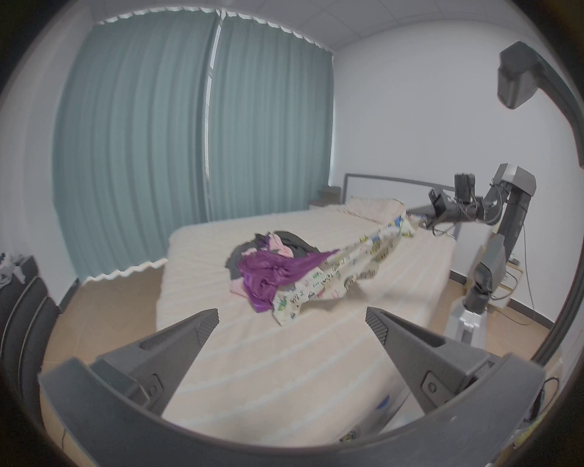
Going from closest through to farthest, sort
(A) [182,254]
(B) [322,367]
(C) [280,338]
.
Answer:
1. (B) [322,367]
2. (C) [280,338]
3. (A) [182,254]

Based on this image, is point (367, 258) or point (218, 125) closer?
point (367, 258)

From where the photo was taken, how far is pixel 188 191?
4.206 feet

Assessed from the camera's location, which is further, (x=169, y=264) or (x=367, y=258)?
(x=169, y=264)

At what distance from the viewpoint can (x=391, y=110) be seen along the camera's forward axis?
1.252 m

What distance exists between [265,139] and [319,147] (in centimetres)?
83.4

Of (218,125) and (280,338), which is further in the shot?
(218,125)

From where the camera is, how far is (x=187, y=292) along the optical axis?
19.21 inches

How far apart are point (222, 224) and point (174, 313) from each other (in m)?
0.927

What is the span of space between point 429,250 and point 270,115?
192.1 cm

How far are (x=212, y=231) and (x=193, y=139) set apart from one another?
35.02 inches

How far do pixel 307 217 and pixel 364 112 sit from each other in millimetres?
1544

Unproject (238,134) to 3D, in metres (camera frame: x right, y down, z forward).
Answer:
(-0.525, -0.986, 1.370)

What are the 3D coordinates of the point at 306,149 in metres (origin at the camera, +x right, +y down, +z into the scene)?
(0.193, -1.091, 1.883)

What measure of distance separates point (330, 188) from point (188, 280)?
6.985 feet

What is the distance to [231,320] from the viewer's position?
1.319ft

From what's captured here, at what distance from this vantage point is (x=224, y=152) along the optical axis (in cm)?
136.3

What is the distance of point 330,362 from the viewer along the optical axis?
0.956ft

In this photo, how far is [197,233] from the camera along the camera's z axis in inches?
40.87

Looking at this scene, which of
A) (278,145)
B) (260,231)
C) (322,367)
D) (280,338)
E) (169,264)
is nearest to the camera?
(322,367)

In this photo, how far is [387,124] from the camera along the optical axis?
1.354 meters

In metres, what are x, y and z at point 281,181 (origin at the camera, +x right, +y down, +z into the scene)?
(-0.113, -0.623, 1.837)

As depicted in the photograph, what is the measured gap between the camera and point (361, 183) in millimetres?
1794
